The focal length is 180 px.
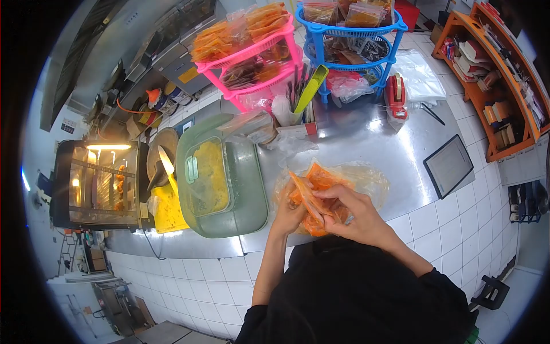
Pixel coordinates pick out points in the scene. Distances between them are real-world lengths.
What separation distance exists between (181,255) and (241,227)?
40.8cm

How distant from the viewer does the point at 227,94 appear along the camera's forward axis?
0.464 m

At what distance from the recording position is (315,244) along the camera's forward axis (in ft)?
1.380

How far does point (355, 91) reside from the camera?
484 mm

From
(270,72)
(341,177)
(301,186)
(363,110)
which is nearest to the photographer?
(301,186)

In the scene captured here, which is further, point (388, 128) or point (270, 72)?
point (388, 128)

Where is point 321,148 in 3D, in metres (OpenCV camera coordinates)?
(0.100, -0.075, 0.594)

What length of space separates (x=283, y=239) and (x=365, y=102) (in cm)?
57.3

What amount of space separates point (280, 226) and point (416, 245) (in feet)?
4.724

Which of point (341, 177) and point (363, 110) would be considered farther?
point (363, 110)

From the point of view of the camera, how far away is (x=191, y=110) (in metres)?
1.933

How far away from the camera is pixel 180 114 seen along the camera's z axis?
2000 millimetres

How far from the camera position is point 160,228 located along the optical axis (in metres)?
0.687

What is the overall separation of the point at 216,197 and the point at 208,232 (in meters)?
0.157

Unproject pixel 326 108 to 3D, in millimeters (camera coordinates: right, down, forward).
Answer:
(137, -248, 663)

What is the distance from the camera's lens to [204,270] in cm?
149.2

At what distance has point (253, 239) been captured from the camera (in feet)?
1.874

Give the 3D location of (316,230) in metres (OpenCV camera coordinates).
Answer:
(0.046, 0.116, 0.327)

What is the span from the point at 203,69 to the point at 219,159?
338 millimetres

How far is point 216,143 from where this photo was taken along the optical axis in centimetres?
64.4

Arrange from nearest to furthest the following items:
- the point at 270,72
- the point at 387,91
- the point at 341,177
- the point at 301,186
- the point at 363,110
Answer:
the point at 301,186 → the point at 341,177 → the point at 270,72 → the point at 387,91 → the point at 363,110

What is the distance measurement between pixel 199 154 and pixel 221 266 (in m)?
1.332

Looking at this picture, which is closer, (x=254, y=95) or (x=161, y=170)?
(x=254, y=95)
